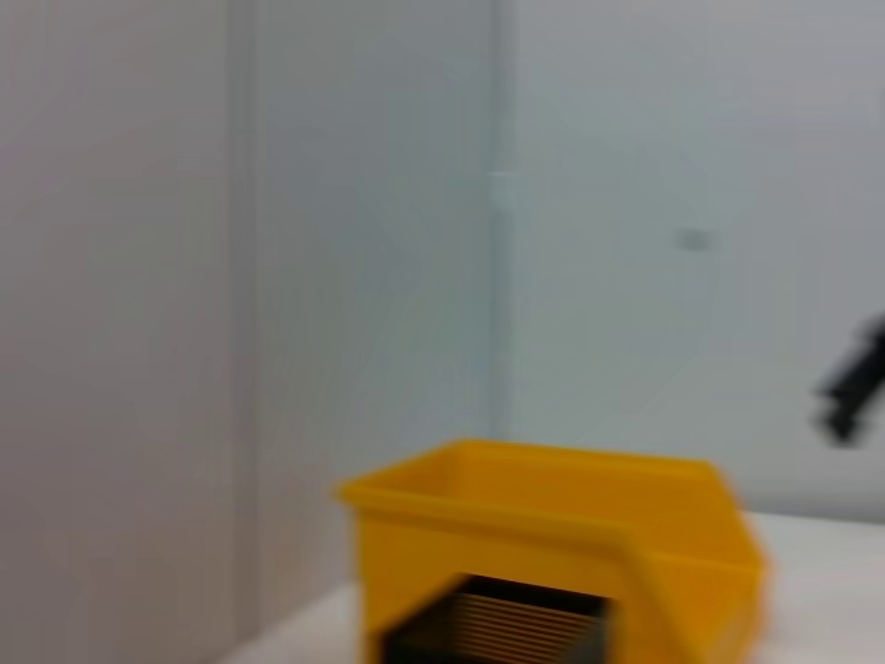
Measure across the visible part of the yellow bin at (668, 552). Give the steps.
True size ≈ 23.2 cm
Edges: (360, 552), (761, 552)
Size in the image = 761 - 360 = 401 px
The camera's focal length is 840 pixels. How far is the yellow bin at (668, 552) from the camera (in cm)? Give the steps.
Depth = focal length * true size / size in the image = 840 * 23.2 / 401 = 48.6 cm
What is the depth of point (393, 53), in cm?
73.0
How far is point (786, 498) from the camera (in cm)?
80.6
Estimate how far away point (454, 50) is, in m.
0.829
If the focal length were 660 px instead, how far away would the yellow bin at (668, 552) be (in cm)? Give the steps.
Depth = focal length * true size / size in the image = 660 * 23.2 / 401 = 38.2 cm
